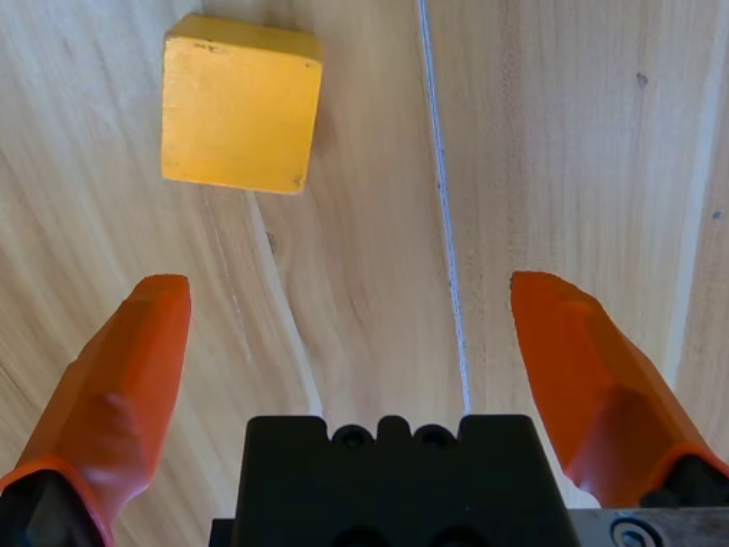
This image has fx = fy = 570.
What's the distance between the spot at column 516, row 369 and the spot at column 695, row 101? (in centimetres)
12.6 centimetres

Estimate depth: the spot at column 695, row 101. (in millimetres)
203 millimetres

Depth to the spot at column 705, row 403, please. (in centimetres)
28.4 centimetres

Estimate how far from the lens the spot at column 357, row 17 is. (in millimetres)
173 millimetres

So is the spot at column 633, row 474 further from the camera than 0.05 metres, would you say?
yes

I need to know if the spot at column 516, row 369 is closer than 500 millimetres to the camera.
yes

